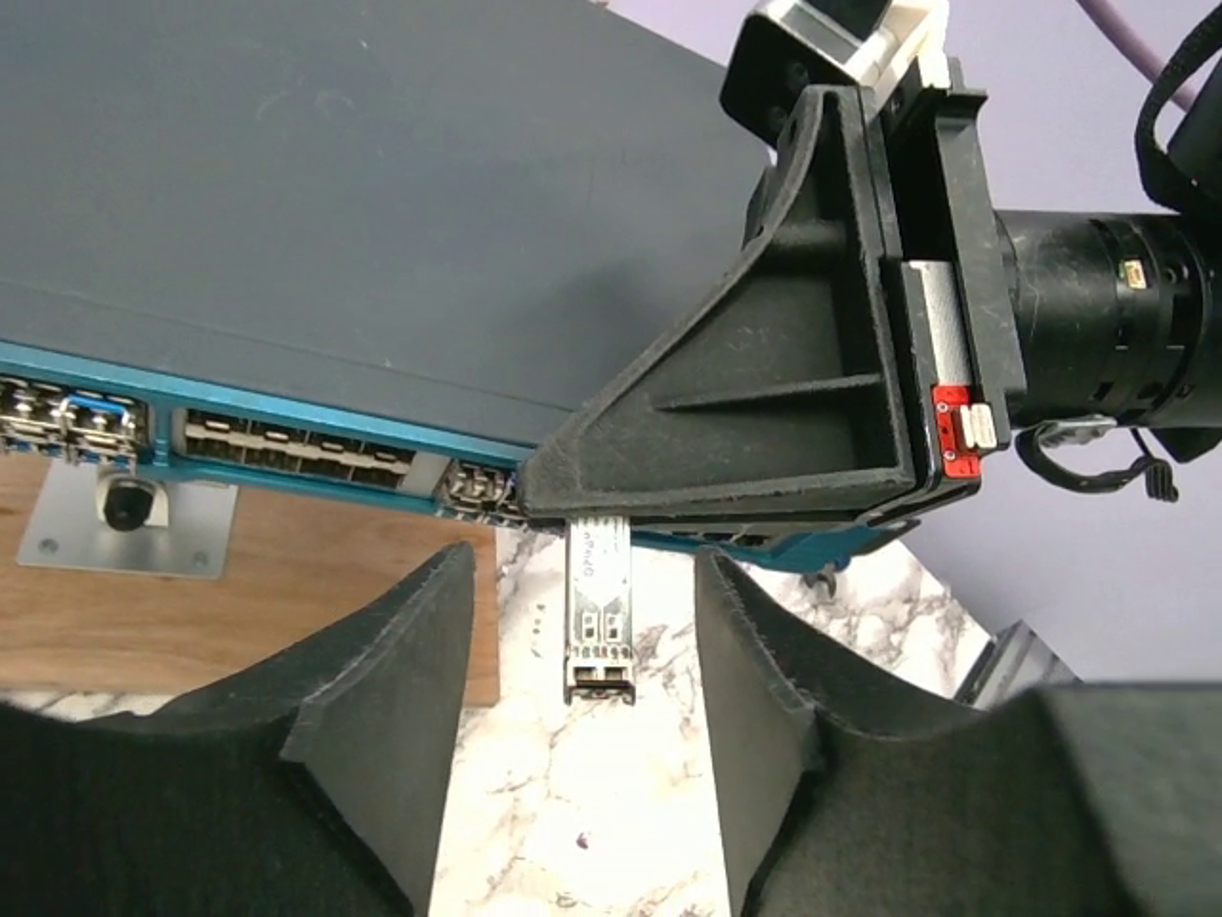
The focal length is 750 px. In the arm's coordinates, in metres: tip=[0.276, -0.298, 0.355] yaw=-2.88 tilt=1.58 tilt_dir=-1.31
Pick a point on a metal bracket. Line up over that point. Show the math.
Metal bracket: pixel (65, 535)
Where the gripper would land: (565, 586)
Gap right in the image ≈ -0.186 m
Gap up in the image ≈ 0.160 m
Image right, in the arm's axes = (cos(yaw), sin(yaw)) = (cos(-2.88), sin(-2.88)) = (-0.966, -0.259)
Image up, in the arm's axes = (-sin(yaw), cos(yaw)) = (0.259, -0.966)
Move = gap right * image right + gap up * image up = -0.186 * (-0.966, -0.259) + 0.160 * (0.259, -0.966) = (0.221, -0.106) m
New position = tip + move = (0.276, -0.298) + (0.221, -0.106) = (0.497, -0.404) m
Length of the move = sqrt(0.221^2 + (-0.106)^2) = 0.245 m
Already lined up (within 0.02 m)? 0.245 >= 0.02, so no
